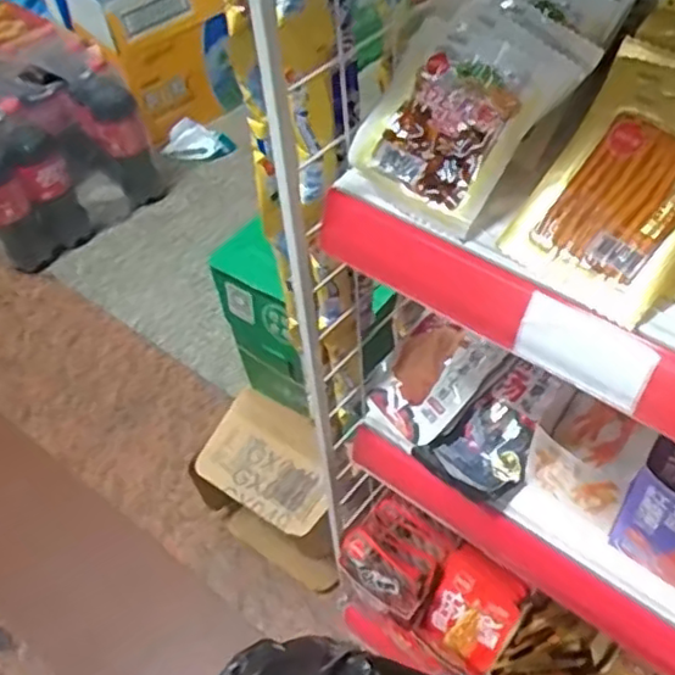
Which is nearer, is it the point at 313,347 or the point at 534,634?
the point at 313,347

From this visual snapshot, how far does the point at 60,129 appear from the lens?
140.8 cm

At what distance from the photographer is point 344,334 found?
2.032 feet

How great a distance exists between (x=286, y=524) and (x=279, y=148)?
20.06 inches

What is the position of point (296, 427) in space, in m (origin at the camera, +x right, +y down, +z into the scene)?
(-0.050, 0.112, 0.909)

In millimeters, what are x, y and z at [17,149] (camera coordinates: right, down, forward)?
(-563, -330, 1365)

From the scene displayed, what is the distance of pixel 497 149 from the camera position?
1.388 ft

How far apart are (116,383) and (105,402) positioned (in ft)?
0.252

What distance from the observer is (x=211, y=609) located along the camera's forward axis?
98.4 cm

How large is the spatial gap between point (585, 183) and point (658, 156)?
0.127 feet

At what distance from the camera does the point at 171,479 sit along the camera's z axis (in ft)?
3.588

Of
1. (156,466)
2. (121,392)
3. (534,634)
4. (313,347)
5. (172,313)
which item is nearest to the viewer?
(313,347)

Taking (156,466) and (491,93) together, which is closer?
(491,93)

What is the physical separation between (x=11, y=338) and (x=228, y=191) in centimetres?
50.1

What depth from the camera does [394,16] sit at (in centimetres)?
48.4

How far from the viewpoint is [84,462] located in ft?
3.711

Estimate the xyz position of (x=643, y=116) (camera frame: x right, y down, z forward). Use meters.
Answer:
(0.165, -0.118, 0.396)

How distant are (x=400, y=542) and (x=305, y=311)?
303mm

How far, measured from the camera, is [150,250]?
1471 millimetres

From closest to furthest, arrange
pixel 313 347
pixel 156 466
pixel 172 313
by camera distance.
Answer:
pixel 313 347 < pixel 156 466 < pixel 172 313

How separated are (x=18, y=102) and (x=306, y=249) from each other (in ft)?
3.308

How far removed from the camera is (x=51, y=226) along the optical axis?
4.948 ft

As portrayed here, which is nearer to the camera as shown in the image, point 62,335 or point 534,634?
point 534,634
